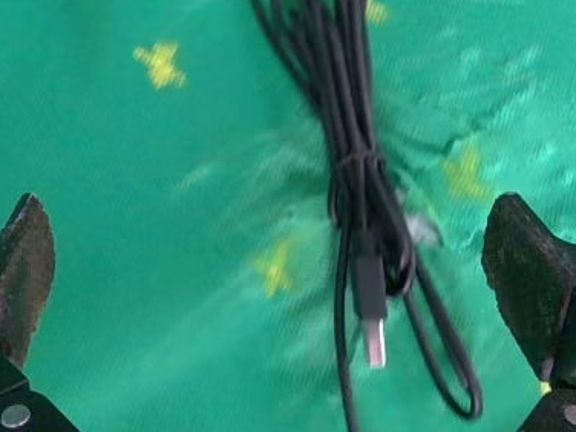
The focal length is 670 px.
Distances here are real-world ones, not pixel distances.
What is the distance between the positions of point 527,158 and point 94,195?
0.427 feet

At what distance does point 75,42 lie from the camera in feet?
0.60

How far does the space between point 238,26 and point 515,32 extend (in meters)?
0.09

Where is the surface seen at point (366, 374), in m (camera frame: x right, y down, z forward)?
(0.021, 0.044, 0.193)

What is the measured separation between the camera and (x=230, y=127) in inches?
7.50

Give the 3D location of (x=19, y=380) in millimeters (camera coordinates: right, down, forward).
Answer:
(-35, 22, 86)

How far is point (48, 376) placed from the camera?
0.17 meters

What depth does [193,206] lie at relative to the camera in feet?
0.61

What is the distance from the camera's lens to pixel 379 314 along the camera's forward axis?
6.95 inches

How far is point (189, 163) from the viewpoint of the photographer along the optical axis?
18.7 centimetres

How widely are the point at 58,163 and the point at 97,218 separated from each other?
18 mm

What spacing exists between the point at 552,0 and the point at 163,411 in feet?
0.57

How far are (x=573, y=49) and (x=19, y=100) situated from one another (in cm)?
17.1

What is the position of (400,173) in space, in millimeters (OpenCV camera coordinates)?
(33, -13, 200)

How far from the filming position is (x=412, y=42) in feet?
0.68

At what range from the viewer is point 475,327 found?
20.2 cm

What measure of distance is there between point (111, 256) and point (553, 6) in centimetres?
15.9

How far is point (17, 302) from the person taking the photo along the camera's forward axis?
11.8cm
